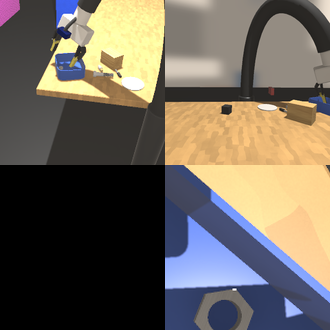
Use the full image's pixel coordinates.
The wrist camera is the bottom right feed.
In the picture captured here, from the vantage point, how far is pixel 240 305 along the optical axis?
5.85 inches

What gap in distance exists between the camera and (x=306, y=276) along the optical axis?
11.9 centimetres

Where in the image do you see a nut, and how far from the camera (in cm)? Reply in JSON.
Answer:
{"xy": [239, 324], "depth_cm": 14.9}

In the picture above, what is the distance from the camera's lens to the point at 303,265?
16.5cm

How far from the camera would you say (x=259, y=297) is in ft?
0.521

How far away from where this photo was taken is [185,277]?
0.510 ft

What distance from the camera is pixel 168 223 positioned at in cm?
15.6

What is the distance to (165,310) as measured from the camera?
6.04 inches
